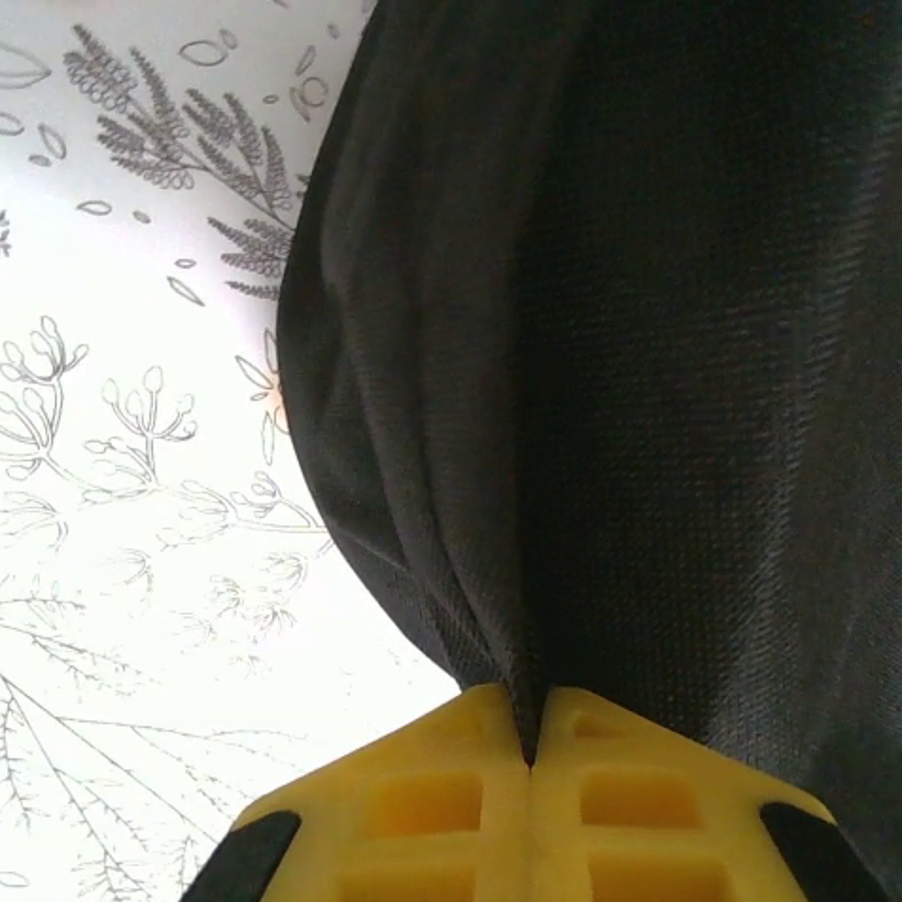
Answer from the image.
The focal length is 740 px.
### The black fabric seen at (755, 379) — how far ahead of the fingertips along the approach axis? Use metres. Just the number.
0.009

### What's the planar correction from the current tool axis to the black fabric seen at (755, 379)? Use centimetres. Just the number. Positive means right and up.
(+2.5, +4.4)

